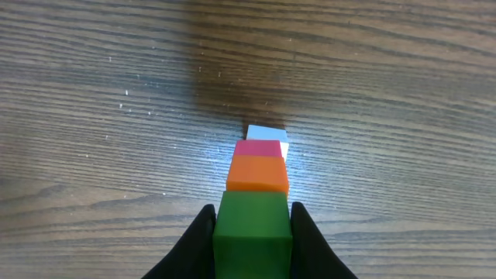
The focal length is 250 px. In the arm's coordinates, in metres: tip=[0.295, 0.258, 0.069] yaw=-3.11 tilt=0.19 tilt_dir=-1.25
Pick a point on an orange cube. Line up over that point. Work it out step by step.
Orange cube: at (258, 173)
Spot straight below the gripper: (247, 220)
Error right in the picture ≈ 0.003 m
Error up in the picture ≈ 0.013 m
Picture right, in the arm's axes = (cos(yaw), sin(yaw)) = (cos(-3.11), sin(-3.11)) = (-1.000, -0.032)
Picture up, in the arm's axes = (-sin(yaw), cos(yaw)) = (0.032, -1.000)
Move = error right × picture right + error up × picture up = 0.003 × (-1.000, -0.032) + 0.013 × (0.032, -1.000) = (-0.003, -0.013) m
Goal = tip + move = (0.295, 0.258) + (-0.003, -0.013) = (0.292, 0.245) m
Length of the move = √((-0.003)² + (-0.013)²) = 0.013 m
Lined up to begin with (within 0.02 m)? 0.013 < 0.02, so yes
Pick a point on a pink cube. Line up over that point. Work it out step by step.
Pink cube: at (260, 149)
Spot straight below the gripper: (247, 220)
Error right in the picture ≈ 0.003 m
Error up in the picture ≈ 0.015 m
Picture right, in the arm's axes = (cos(yaw), sin(yaw)) = (cos(-3.11), sin(-3.11)) = (-1.000, -0.032)
Picture up, in the arm's axes = (-sin(yaw), cos(yaw)) = (0.032, -1.000)
Move = error right × picture right + error up × picture up = 0.003 × (-1.000, -0.032) + 0.015 × (0.032, -1.000) = (-0.003, -0.015) m
Goal = tip + move = (0.295, 0.258) + (-0.003, -0.015) = (0.292, 0.243) m
Length of the move = √((-0.003)² + (-0.015)²) = 0.015 m
Lined up to begin with (within 0.02 m)? 0.015 < 0.02, so yes
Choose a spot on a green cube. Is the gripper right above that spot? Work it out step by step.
Green cube: at (253, 232)
Spot straight below the gripper: (247, 220)
Error right in the picture ≈ 0.002 m
Error up in the picture ≈ 0.007 m (as if seen from straight overhead; perspective puts the point's pixel below the landing spot)
Picture right, in the arm's axes = (cos(yaw), sin(yaw)) = (cos(-3.11), sin(-3.11)) = (-1.000, -0.032)
Picture up, in the arm's axes = (-sin(yaw), cos(yaw)) = (0.032, -1.000)
Move = error right × picture right + error up × picture up = 0.002 × (-1.000, -0.032) + 0.007 × (0.032, -1.000) = (-0.002, -0.007) m
Goal = tip + move = (0.295, 0.258) + (-0.002, -0.007) = (0.293, 0.251) m
Length of the move = √((-0.002)² + (-0.007)²) = 0.007 m
Lined up (within 0.02 m)? 0.007 < 0.02, so yes
